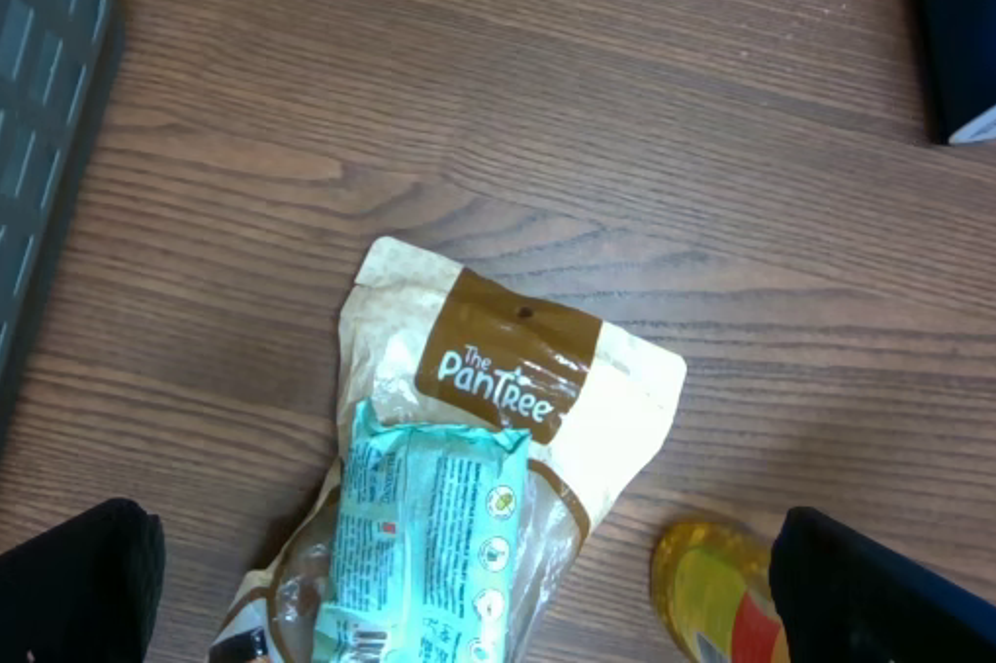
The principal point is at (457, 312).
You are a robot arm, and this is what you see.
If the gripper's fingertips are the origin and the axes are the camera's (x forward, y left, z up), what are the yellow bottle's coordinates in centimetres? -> (17.3, -11.0, -7.0)
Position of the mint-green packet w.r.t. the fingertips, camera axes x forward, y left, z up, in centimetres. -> (15.3, 1.4, -8.0)
